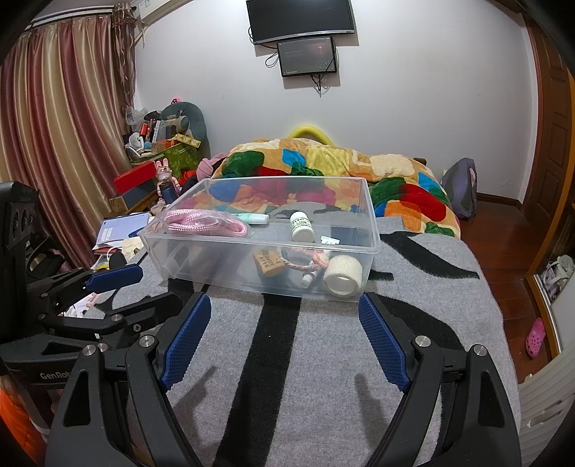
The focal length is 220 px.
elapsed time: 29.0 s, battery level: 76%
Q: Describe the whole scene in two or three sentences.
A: A clear plastic bin holding a few small items sits on a grey cloth with black stripes, with black gripper parts with blue pads in the foreground. Behind it is a colourful patterned cover, and dark screens are mounted on the pale wall above. Striped curtains and a pile of assorted things are on the left, and a wooden door and a dark backpack are on the right.
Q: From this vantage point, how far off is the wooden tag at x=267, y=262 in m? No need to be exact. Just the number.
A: 0.20
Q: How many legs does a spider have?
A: A spider has eight legs.
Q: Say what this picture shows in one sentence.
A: The picture shows a black gripper with blue pads in front of a clear bin of small items on a striped grey cloth in a room.
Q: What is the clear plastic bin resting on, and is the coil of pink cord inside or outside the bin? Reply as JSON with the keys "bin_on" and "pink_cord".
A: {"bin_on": "grey cloth with black stripes", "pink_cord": "inside the bin"}
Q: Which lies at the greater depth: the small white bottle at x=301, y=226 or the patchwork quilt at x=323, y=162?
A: patchwork quilt
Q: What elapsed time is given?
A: The elapsed time given is 29.0 s.
